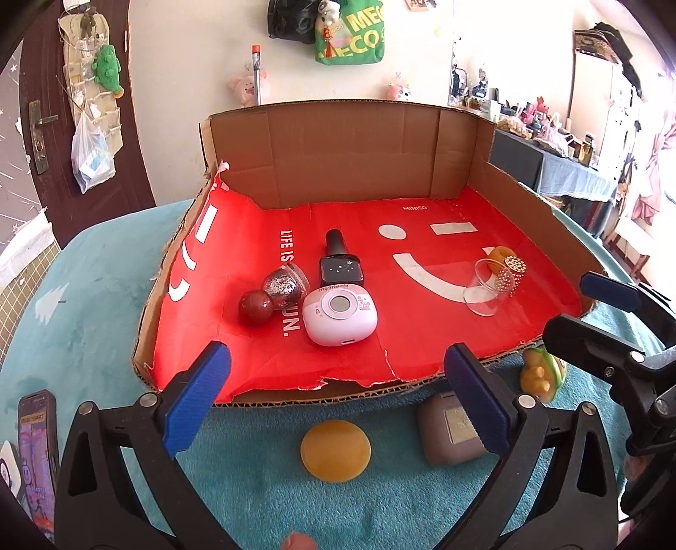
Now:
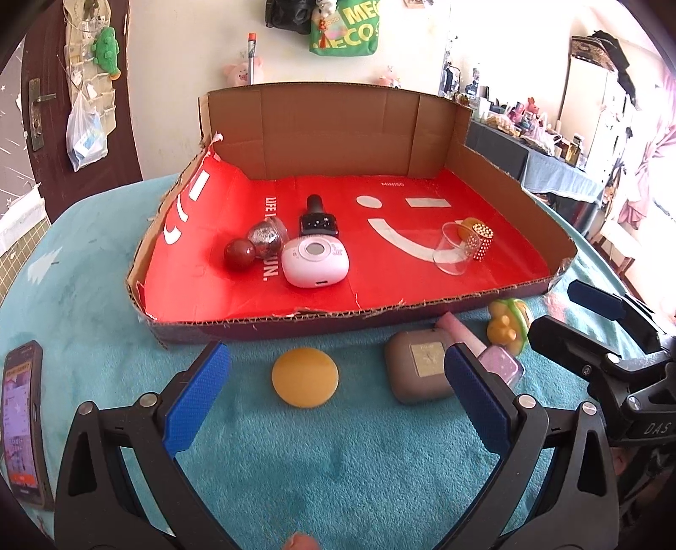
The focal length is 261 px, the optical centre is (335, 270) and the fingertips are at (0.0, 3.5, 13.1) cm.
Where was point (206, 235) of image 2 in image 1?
[217, 285]
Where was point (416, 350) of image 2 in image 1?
[451, 415]
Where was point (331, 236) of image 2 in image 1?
[356, 284]
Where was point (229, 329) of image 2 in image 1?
[251, 409]
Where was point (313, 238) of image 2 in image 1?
[337, 289]
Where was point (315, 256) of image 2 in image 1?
[340, 313]
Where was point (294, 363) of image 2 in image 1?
[323, 436]
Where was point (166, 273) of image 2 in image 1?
[175, 338]
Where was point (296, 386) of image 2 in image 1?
[326, 460]
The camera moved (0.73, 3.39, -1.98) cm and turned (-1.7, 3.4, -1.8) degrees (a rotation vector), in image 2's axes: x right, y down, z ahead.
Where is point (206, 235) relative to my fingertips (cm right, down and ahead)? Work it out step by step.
Match in image 1: (217, 285)
Lens distortion: too large to triangulate
Depth ≈ 21.5 cm
Right of the camera ≈ -11.7 cm
Down from the camera ≈ -3.1 cm
Offset = (right, down, depth) - fingertips = (-11.7, -3.1, 21.5) - (0.0, 3.5, 13.1) = (-11.7, -6.6, 8.4) cm
Between the fingers? no
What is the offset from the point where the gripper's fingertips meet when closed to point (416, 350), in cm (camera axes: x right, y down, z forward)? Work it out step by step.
Match in image 1: (451, 415)
Lens distortion: too large to triangulate
Depth ≈ 15.2 cm
Right of the camera ≈ 5.1 cm
Down from the camera ≈ 5.0 cm
Offset = (right, down, depth) - fingertips = (5.1, 5.0, 15.2) - (0.0, 3.5, 13.1) = (5.1, 1.5, 2.1) cm
Between the fingers? no
